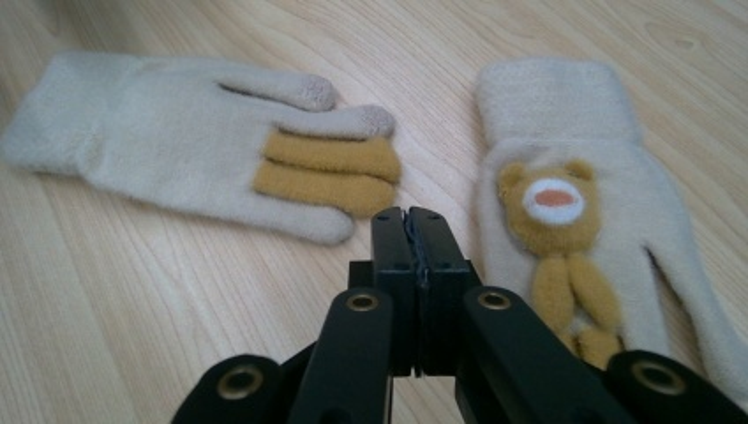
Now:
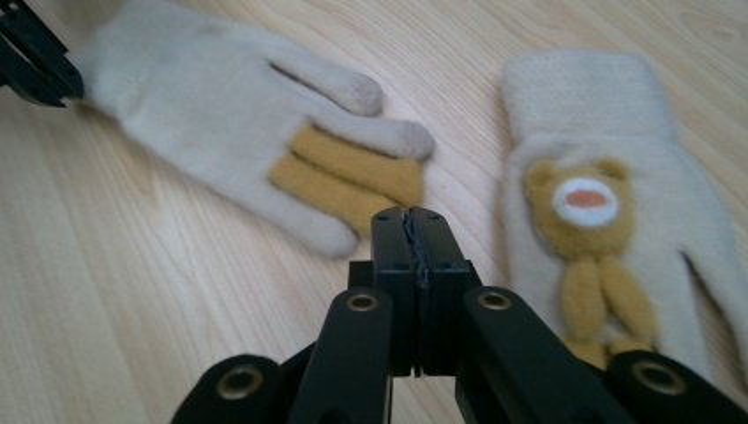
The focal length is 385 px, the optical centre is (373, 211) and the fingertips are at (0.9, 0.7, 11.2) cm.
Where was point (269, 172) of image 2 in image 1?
[252, 183]
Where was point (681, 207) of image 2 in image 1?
[644, 205]
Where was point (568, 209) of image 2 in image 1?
[537, 208]
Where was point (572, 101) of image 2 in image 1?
[542, 106]
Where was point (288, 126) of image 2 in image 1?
[257, 136]
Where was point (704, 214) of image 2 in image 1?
[665, 211]
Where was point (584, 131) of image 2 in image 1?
[554, 135]
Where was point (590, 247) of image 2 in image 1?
[559, 244]
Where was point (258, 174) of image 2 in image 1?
[242, 187]
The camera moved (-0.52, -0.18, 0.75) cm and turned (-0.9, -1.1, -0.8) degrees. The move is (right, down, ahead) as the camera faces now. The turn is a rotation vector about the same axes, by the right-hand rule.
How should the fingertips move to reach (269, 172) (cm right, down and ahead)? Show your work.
Match in image 1: (252, 183)
Lens distortion: small
With the camera's turn undone = (252, 183) rotated by (0.9, 1.1, 0.8) degrees = (260, 175)
Parallax in x = 260 - 269 = -9 px, too small to triangulate
Depth by eye: about 17.6 cm
Right of the camera = (x - centre x) * depth / focal length = (269 - 373) * 17.6 / 385 = -4.8 cm
Down from the camera = (y - centre y) * depth / focal length = (172 - 211) * 17.6 / 385 = -1.8 cm
Offset = (right, down, depth) - fingertips = (-4.8, -1.8, 17.6) - (0.9, 0.7, 11.2) = (-5.7, -2.5, 6.4) cm
Would closing now pinch that exact spot? no
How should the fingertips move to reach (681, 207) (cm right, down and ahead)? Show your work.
Match in image 1: (644, 205)
Lens distortion: small
With the camera's turn undone = (644, 205) rotated by (0.9, 1.1, 0.8) degrees = (655, 203)
Parallax in x = 655 - 681 = -26 px
Pixels from centre = 655 - 373 = 282 px
Depth = (focal length * move right - pixels from centre * move ahead) / parallax = (385 * (-0.52) - 282 * 0.75) / (-26) = (-200.2 - 211.5) / (-26) = -411.7 / (-26) = 15.8 cm
Right of the camera: about 12.8 cm
Down from the camera: about -0.2 cm
Offset = (right, down, depth) - fingertips = (12.8, -0.2, 15.8) - (0.9, 0.7, 11.2) = (11.9, -0.9, 4.6) cm
Would closing now pinch that exact spot? no
